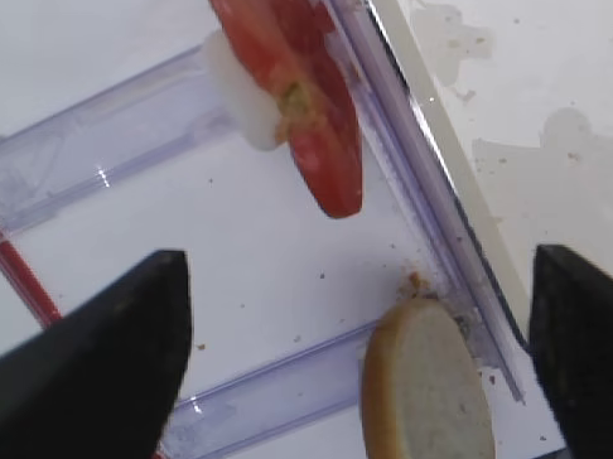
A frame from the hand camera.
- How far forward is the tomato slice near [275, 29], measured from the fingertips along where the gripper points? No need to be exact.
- 8 cm.
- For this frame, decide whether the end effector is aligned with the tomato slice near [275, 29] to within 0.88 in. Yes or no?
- No.
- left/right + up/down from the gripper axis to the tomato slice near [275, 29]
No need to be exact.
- Left by 2 cm, then up by 4 cm.
